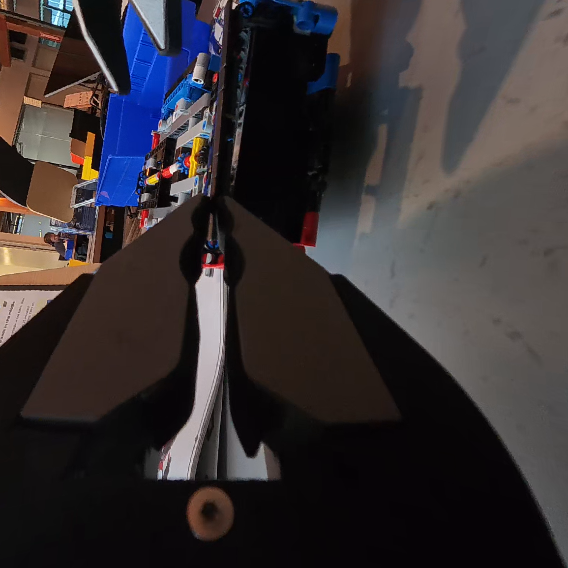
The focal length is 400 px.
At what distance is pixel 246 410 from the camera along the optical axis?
0.076m

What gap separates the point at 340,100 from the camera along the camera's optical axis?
8.31 inches

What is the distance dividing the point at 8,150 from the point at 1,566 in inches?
85.94

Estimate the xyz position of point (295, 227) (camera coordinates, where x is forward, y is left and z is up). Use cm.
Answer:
(17.2, -0.3, 2.6)

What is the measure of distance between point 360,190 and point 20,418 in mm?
167

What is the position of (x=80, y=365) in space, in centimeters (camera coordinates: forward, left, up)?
(7.0, 3.8, -1.5)

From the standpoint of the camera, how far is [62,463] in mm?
57

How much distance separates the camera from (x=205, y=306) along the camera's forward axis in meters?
0.366

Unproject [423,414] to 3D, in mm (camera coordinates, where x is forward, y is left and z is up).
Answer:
(73, -21, -21)

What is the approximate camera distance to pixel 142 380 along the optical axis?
0.228 feet

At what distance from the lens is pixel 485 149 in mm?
140

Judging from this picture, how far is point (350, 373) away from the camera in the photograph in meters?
0.078

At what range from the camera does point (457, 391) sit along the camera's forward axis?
78 millimetres

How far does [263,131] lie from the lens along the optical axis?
0.160 m
